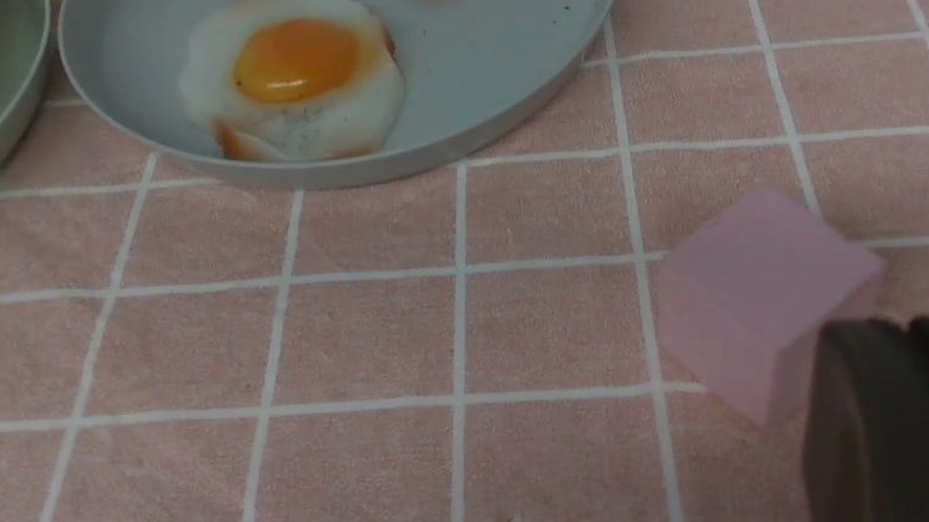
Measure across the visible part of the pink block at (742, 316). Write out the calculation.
Actual size ≈ 4.6 cm
Edge pixels: (697, 376), (819, 218)
Size in pixels = √((819 - 697)² + (376 - 218)²) = 200 px
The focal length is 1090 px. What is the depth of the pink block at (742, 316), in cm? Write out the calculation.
Distance = focal length × actual size / size in pixels = 1090 × 4.6 / 200 = 25.1 cm
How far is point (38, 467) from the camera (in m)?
0.264
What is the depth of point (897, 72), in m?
0.328
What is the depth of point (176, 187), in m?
0.328
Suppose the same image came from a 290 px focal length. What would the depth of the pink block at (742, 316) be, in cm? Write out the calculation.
Distance = focal length × actual size / size in pixels = 290 × 4.6 / 200 = 6.7 cm
